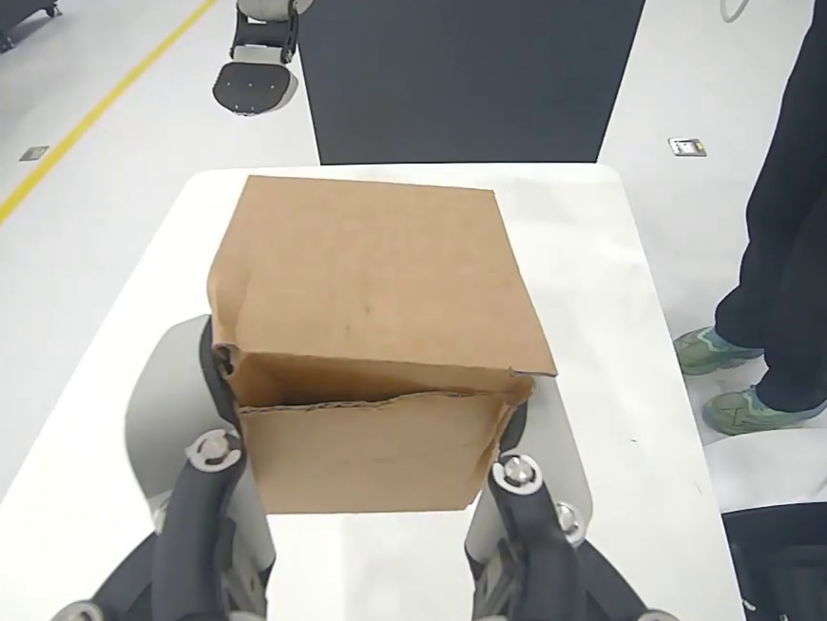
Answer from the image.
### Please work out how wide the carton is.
That'd be about 73 mm.

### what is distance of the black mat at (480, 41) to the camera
I'd estimate 952 mm.

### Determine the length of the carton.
I'd guess 103 mm.

